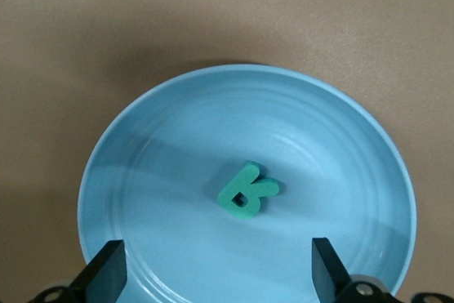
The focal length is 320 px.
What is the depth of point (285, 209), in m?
0.202
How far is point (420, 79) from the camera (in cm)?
18.5
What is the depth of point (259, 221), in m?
0.205
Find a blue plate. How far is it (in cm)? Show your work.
Position in the image: (182, 143)
Endpoints: (79, 193), (413, 193)
Span in the image = 413 - 79 = 334 px
Physical span ~ 18.8 cm
Depth = focal length * physical span / span in the image = 320 * 18.8 / 334 = 18.0 cm
